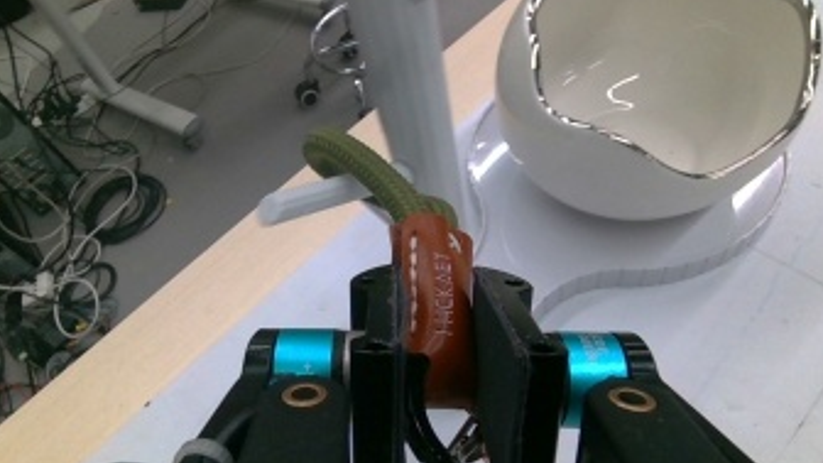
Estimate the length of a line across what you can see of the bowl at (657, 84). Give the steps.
Physical size ≈ 12.7 cm
Edges: (498, 106), (807, 106)
Apparent size = 807 - 498 = 309 px
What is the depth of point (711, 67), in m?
0.264
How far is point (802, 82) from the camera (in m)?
0.227
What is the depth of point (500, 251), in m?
0.282
